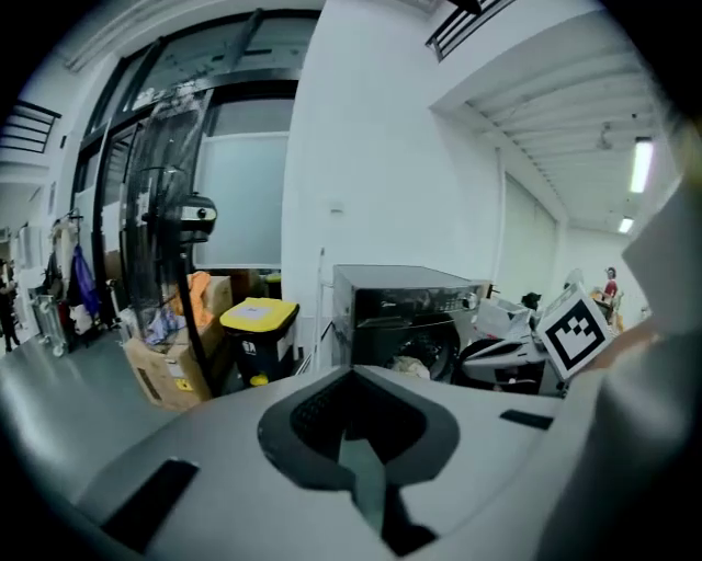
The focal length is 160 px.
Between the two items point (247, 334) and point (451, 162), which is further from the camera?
point (451, 162)

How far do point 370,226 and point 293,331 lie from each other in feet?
3.137

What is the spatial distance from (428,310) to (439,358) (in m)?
0.391

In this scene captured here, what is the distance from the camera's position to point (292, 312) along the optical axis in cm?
104.6

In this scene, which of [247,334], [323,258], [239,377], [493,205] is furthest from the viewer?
[493,205]

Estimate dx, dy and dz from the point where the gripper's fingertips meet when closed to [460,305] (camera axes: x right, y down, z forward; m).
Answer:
(0.427, 0.026, 0.467)

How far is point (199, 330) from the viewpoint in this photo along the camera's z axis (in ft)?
2.478

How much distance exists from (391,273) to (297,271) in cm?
67.6

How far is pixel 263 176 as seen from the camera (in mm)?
1182

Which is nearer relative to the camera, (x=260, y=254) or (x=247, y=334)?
(x=247, y=334)

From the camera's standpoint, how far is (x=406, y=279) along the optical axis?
2.042 feet

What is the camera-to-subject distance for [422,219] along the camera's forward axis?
4.192ft

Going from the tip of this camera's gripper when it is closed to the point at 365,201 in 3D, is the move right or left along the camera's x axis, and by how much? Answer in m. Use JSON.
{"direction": "right", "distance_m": 0.115}

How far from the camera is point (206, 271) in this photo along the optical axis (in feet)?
4.153

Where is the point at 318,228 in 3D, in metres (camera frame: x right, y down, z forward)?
(-0.208, -0.390, 1.100)

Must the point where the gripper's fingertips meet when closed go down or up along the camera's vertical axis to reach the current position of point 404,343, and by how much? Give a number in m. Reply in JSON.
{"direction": "down", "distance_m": 0.153}

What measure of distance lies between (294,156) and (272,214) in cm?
52.7

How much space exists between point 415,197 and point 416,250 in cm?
43.8

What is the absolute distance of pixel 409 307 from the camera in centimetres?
51.7

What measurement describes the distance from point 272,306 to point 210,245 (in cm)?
92.0

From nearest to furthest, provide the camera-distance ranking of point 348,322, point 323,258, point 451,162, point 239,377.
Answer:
1. point 348,322
2. point 323,258
3. point 239,377
4. point 451,162

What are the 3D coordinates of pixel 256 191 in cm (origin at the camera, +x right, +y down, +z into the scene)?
(-79.0, -80.2, 120.0)

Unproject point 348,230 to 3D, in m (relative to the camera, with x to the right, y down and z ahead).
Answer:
(-0.005, -0.390, 1.156)

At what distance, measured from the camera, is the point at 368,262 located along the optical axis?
4.113 feet

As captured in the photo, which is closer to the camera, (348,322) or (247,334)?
(348,322)

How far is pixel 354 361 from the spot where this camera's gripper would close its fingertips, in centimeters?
46.9

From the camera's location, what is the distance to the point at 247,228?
1.268 meters
